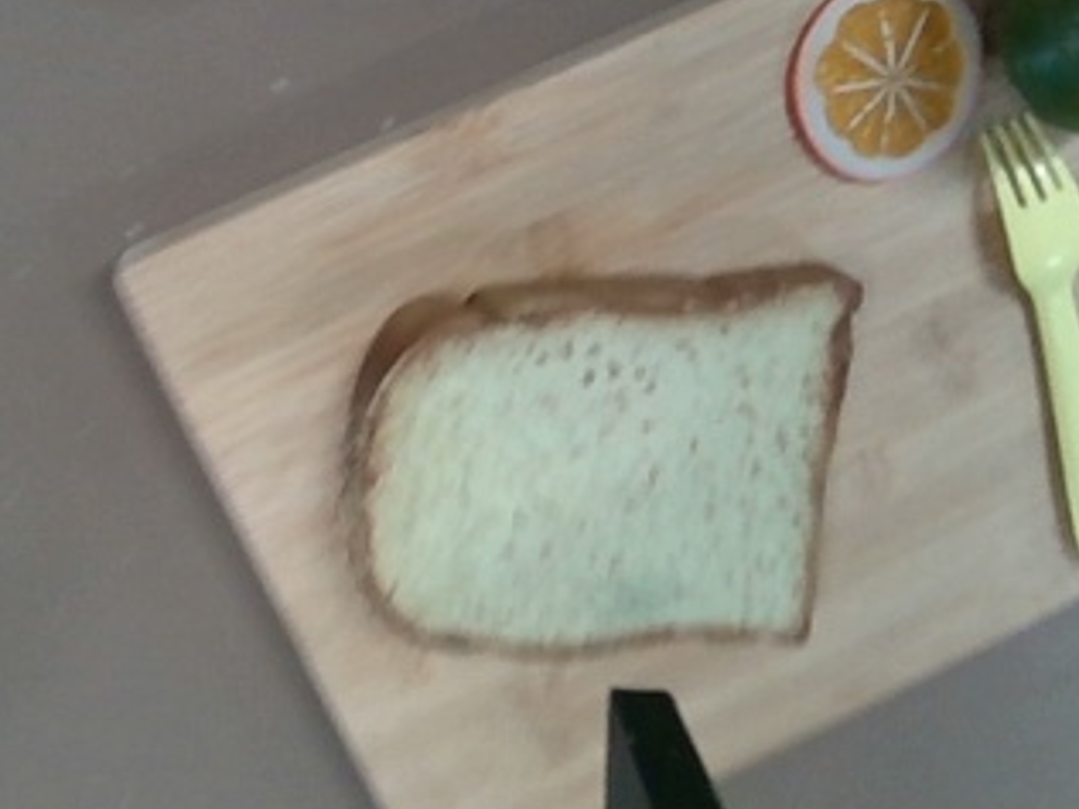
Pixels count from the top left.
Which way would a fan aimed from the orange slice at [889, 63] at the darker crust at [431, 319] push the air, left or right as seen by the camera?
Left.
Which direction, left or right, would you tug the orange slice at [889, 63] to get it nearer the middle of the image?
Left.
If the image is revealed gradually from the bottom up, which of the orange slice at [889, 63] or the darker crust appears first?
The darker crust.
